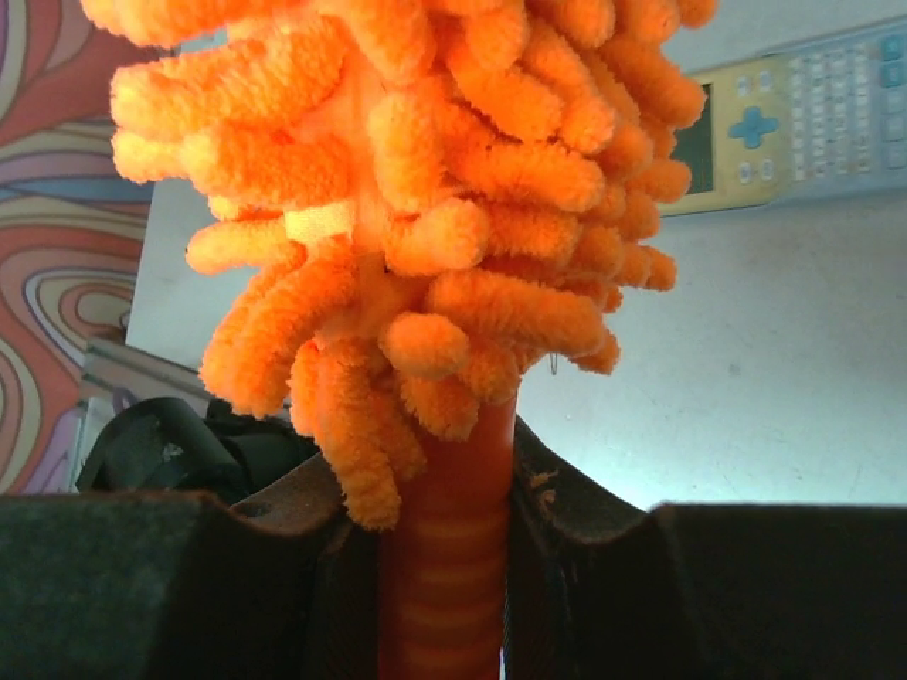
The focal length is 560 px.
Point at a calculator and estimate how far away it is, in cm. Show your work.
Position in the image: (804, 121)
Opposite edges: (775, 51), (795, 198)
Size in pixels = √((795 - 775)² + (198 - 51)²) = 148 px
Actual size ≈ 7.8 cm
Depth = focal length · actual size / size in pixels = 560 · 7.8 / 148 = 29.5 cm
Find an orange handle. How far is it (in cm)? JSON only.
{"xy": [445, 551], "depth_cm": 9.5}
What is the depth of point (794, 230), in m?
0.289
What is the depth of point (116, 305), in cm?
61.0
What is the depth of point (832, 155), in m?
0.269
